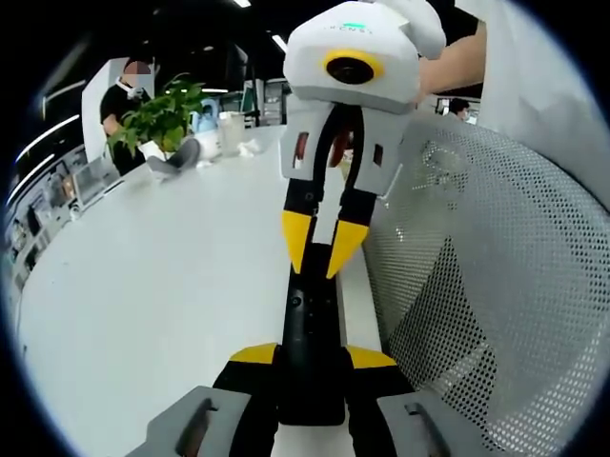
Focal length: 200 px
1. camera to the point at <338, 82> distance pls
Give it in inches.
3.2 inches
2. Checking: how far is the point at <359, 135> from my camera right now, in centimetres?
11.6 centimetres
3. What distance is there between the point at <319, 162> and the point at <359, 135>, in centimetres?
3.3 centimetres
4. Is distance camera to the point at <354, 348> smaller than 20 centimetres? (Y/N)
Y
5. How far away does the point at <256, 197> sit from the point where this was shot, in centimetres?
30.4 centimetres
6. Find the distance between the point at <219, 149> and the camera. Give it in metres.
0.534 metres
